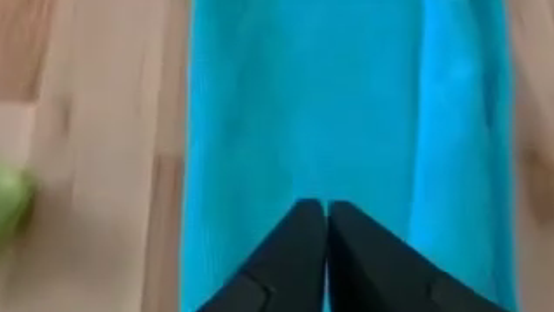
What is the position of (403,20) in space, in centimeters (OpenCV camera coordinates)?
(5.5, -5.9, 24.1)

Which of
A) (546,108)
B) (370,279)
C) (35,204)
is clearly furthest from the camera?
(546,108)

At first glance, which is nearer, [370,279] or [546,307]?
[370,279]

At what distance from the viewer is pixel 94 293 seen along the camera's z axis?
0.193 metres

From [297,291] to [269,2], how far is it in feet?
0.610

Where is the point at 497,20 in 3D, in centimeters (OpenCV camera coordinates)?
(9.9, -6.1, 24.9)

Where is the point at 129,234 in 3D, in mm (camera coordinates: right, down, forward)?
(-52, 27, 201)

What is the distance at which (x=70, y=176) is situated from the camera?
0.665 ft

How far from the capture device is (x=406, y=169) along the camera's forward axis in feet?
0.708

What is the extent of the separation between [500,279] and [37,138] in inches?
6.87

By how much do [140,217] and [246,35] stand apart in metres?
0.084

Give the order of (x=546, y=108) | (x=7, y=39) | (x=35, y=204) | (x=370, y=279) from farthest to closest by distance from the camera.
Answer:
(x=546, y=108), (x=7, y=39), (x=35, y=204), (x=370, y=279)

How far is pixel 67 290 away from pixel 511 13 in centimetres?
21.9

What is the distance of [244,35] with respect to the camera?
22.9cm

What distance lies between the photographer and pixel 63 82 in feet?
0.706

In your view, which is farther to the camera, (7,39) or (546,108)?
(546,108)

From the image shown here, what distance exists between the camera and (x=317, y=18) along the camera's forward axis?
237 millimetres

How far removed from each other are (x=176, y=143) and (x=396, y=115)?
86 millimetres

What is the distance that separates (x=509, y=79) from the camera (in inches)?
9.38

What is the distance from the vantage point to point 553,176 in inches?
9.05

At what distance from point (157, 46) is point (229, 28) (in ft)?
0.098

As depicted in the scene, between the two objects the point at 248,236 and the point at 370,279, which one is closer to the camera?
the point at 370,279

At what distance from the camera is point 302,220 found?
0.094m
